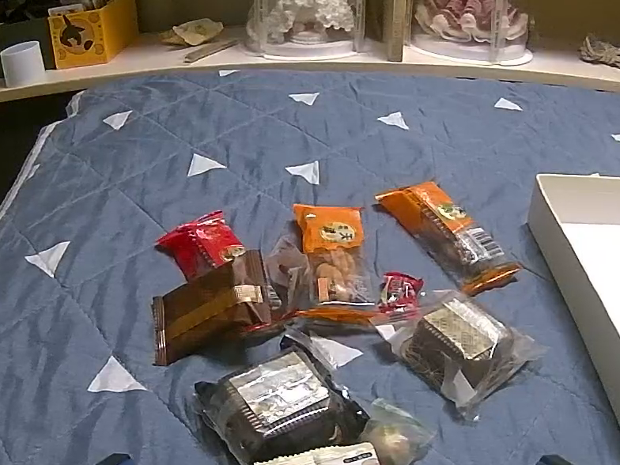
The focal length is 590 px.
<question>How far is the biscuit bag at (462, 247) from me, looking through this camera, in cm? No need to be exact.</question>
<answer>Maybe 47 centimetres.</answer>
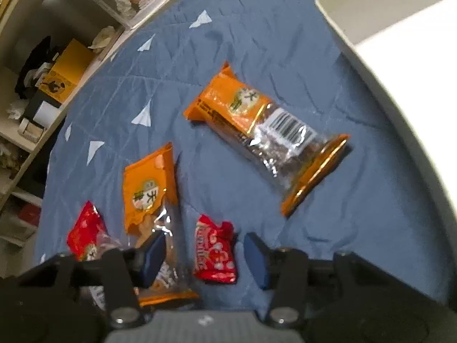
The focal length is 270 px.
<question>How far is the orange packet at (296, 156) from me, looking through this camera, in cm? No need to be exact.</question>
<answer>Maybe 15 centimetres.</answer>
